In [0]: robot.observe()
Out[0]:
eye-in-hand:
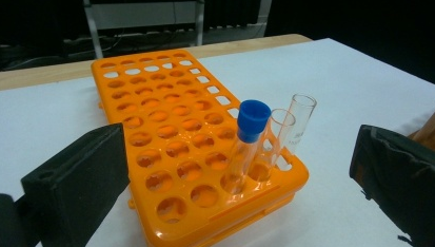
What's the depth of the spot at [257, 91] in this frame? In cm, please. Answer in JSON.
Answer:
{"answer_cm": 35.1}
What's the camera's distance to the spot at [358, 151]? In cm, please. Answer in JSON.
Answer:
{"answer_cm": 8.0}
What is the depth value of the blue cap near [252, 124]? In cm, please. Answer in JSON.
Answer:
{"answer_cm": 11.6}
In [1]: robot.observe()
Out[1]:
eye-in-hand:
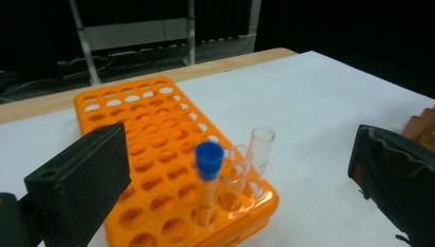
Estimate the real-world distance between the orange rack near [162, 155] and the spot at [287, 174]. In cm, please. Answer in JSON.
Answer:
{"answer_cm": 14.3}
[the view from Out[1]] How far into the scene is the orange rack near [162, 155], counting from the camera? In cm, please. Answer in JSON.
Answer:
{"answer_cm": 21.4}
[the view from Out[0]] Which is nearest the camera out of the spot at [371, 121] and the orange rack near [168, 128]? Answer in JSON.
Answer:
{"answer": "orange rack near [168, 128]"}
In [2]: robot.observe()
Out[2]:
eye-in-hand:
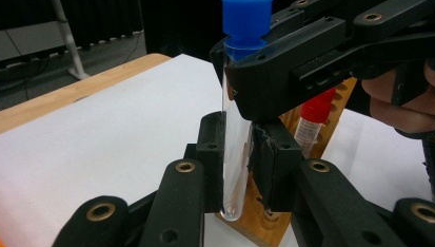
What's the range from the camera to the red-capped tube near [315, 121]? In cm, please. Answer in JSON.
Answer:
{"answer_cm": 16.7}
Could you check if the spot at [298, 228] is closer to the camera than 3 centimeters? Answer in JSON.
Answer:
{"answer": false}
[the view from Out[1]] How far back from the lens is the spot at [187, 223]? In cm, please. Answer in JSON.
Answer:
{"answer_cm": 16.0}
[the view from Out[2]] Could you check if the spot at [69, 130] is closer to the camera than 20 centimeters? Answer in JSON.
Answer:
{"answer": false}
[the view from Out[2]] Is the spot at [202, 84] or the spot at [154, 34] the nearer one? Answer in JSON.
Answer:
{"answer": "spot at [202, 84]"}
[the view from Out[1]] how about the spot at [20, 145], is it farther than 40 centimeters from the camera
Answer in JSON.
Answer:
{"answer": false}
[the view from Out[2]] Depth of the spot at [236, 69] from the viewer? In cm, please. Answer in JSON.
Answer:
{"answer_cm": 6.6}
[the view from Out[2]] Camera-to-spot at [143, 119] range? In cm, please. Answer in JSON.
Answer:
{"answer_cm": 35.2}
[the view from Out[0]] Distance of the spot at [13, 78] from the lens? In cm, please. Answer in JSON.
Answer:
{"answer_cm": 33.6}
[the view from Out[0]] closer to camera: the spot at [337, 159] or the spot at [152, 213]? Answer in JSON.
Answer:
{"answer": "spot at [152, 213]"}
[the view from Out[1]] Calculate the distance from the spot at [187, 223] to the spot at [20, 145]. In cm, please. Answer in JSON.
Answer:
{"answer_cm": 25.1}
